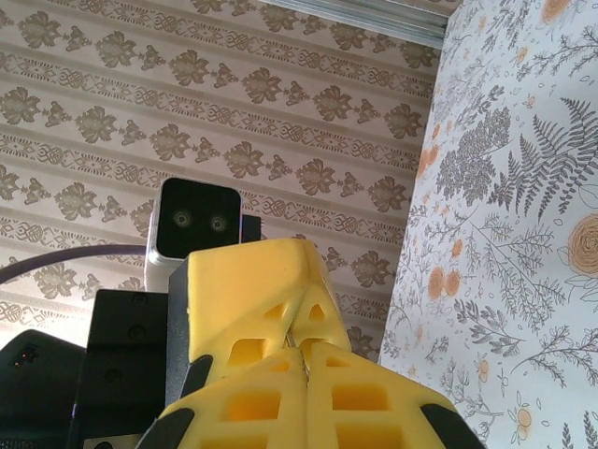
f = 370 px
What is the depth value of pixel column 293, row 214?
Approximately 66.7 cm.
What is the depth value of pixel column 324, row 159?
Approximately 67.4 cm.
What is the depth value of pixel column 456, row 107?
Approximately 49.5 cm.
What is the depth value of pixel column 296, row 210?
Approximately 66.8 cm.
What is the depth value of pixel column 528, row 71?
Approximately 34.3 cm.
What is the depth value of pixel column 290, row 281?
Approximately 9.5 cm.
